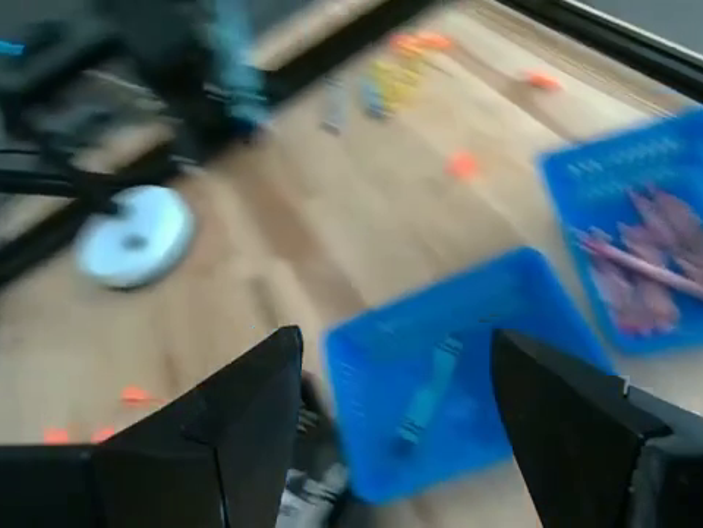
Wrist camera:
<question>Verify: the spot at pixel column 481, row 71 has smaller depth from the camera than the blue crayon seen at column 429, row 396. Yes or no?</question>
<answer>no</answer>
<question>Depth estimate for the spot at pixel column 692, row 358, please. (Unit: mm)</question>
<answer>That's 285 millimetres.</answer>
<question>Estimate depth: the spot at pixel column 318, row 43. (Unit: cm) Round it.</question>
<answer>Approximately 62 centimetres.</answer>
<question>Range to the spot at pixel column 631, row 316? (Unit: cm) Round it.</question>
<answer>About 30 centimetres from the camera.</answer>
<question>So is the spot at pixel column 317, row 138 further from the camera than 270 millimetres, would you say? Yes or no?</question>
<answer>yes</answer>
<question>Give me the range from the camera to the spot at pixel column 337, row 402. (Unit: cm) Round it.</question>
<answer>Roughly 29 centimetres from the viewpoint.</answer>
